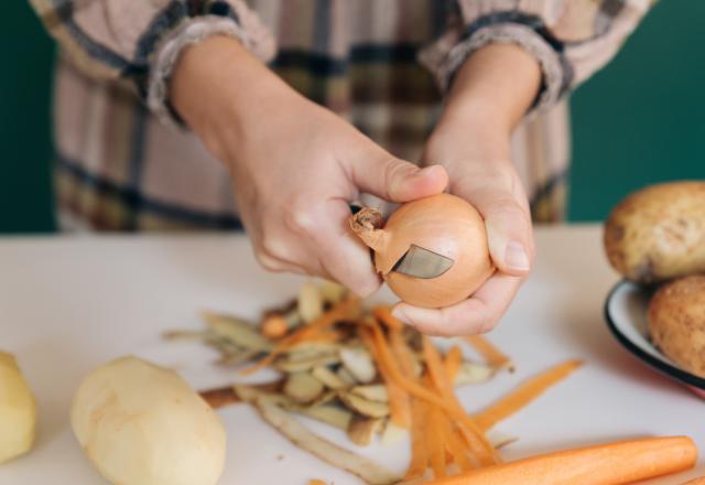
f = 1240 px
The shirt cuff seen at (505, 35) is how far from the camera?
Roughly 0.754 m.

